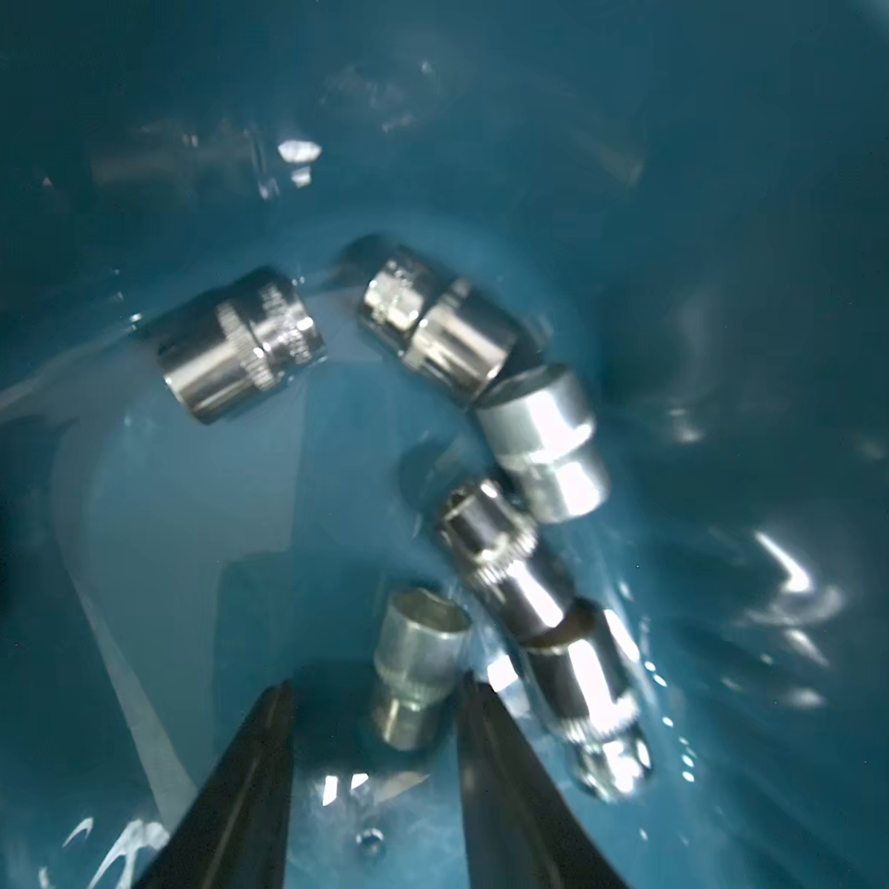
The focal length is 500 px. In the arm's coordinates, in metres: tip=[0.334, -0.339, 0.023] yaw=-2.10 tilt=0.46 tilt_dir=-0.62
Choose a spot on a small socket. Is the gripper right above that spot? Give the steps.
Small socket: pixel (418, 663)
Going straight down, the gripper lands at: (378, 714)
Gap right in the image ≈ 0.008 m
Gap up in the image ≈ 0.013 m
Image right, in the arm's axes = (cos(yaw), sin(yaw)) = (cos(-2.10), sin(-2.10)) = (-0.505, -0.863)
Image up, in the arm's axes = (-sin(yaw), cos(yaw)) = (0.863, -0.505)
Move = gap right * image right + gap up * image up = 0.008 * (-0.505, -0.863) + 0.013 * (0.863, -0.505) = (0.007, -0.013) m
Target = tip + move = (0.334, -0.339) + (0.007, -0.013) = (0.341, -0.352) m
Length of the move = sqrt(0.007^2 + (-0.013)^2) = 0.015 m
Lined up (within 0.02 m)? 0.015 < 0.02, so yes
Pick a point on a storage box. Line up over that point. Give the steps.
Storage box: pixel (830, 307)
Going straight down, the gripper lands at: (378, 714)
Gap right in the image ≈ 0.044 m
Gap up in the image ≈ 0.063 m
Image right, in the arm's axes = (cos(yaw), sin(yaw)) = (cos(-2.10), sin(-2.10)) = (-0.505, -0.863)
Image up, in the arm's axes = (-sin(yaw), cos(yaw)) = (0.863, -0.505)
Move = gap right * image right + gap up * image up = 0.044 * (-0.505, -0.863) + 0.063 * (0.863, -0.505) = (0.032, -0.070) m
Target = tip + move = (0.334, -0.339) + (0.032, -0.070) = (0.366, -0.409) m
Length of the move = sqrt(0.032^2 + (-0.070)^2) = 0.077 m
Lined up already (within 0.02 m)? 0.077 >= 0.02, so no
